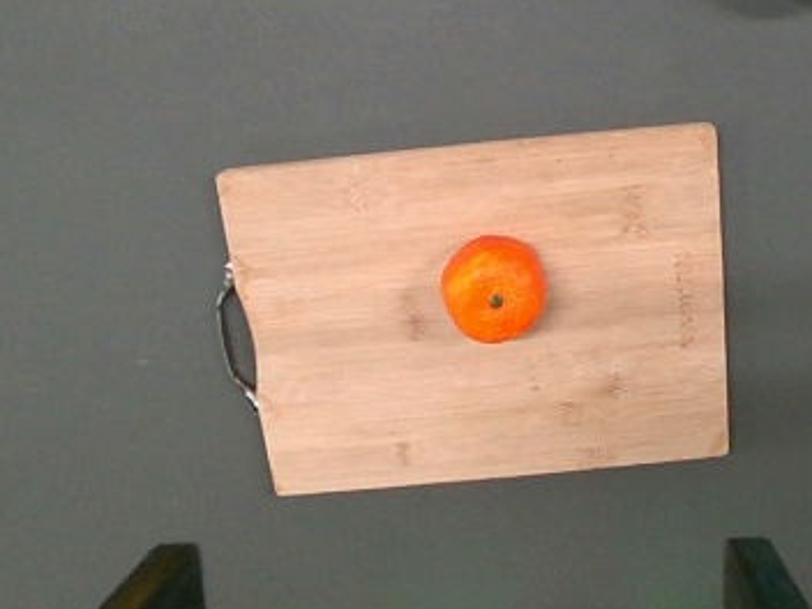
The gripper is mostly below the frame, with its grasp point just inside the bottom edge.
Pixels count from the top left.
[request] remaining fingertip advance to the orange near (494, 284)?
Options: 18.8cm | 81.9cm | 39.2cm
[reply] 39.2cm
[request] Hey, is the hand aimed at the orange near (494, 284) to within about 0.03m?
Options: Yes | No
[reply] Yes
